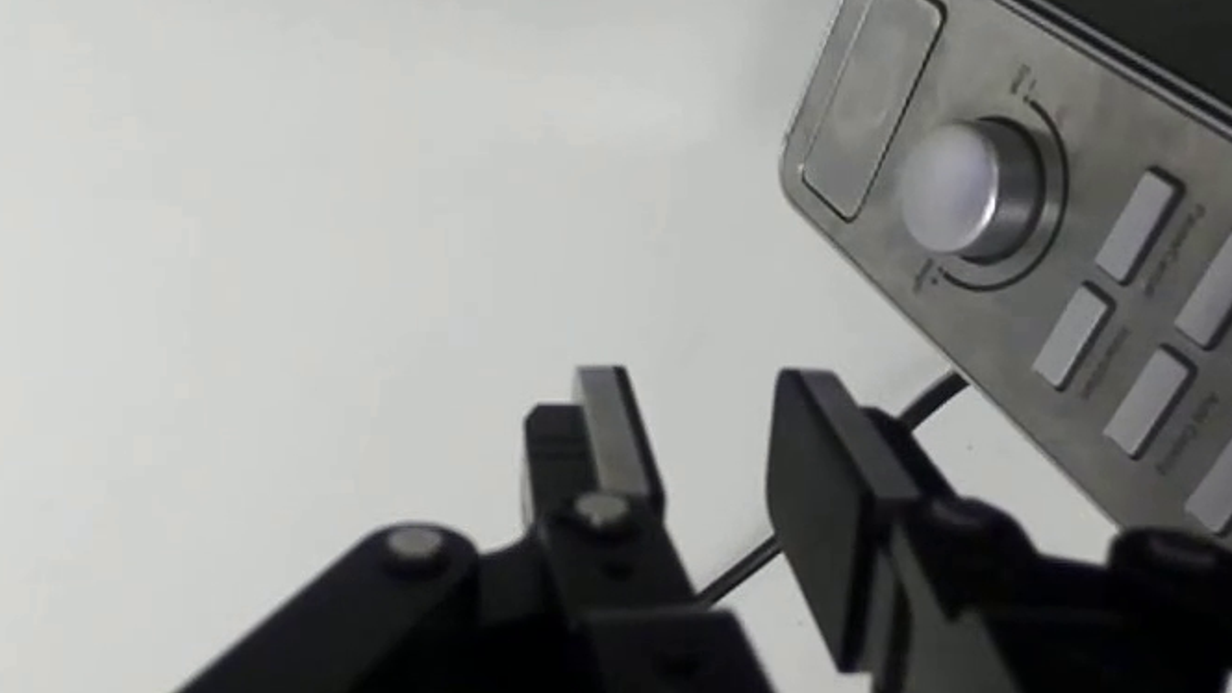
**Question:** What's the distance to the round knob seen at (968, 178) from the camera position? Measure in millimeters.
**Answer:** about 279 millimeters

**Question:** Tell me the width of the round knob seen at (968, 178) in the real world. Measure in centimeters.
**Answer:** about 3.1 centimeters

